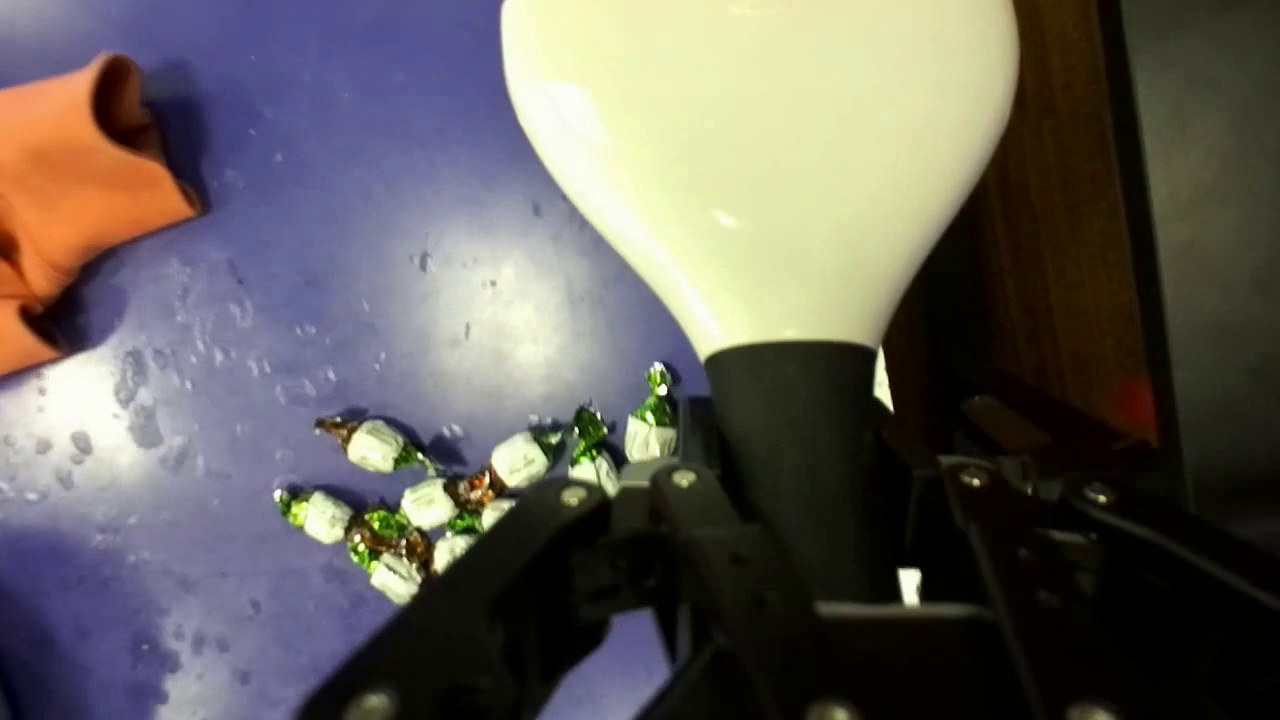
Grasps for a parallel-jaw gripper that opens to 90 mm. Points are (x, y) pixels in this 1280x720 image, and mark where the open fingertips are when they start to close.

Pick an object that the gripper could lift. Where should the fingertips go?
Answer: [[350, 479], [384, 399]]

